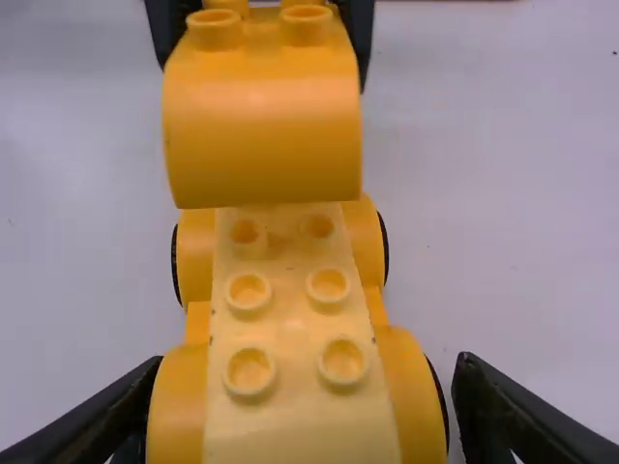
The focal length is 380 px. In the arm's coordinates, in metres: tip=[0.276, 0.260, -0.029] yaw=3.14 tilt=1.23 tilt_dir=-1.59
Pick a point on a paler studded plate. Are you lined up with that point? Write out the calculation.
Paler studded plate: at (295, 417)
Going straight down, the gripper lands at: (313, 375)
Offset right in the picture ~ -0.004 m
Offset up in the picture ~ -0.021 m
Picture right, in the arm's axes = (cos(yaw), sin(yaw)) = (cos(3.14), sin(3.14)) = (-1.000, 0.002)
Picture up, in the arm's axes = (-sin(yaw), cos(yaw)) = (-0.002, -1.000)
Move = offset right * picture right + offset up * picture up = -0.004 * (-1.000, 0.002) + (-0.021) * (-0.002, -1.000) = (0.004, 0.021) m
Goal = tip + move = (0.276, 0.260) + (0.004, 0.021) = (0.280, 0.281) m
Distance to move = sqrt(0.004**2 + 0.021**2) = 0.021 m
Lined up (within 0.02 m)? 0.021 >= 0.02, so no
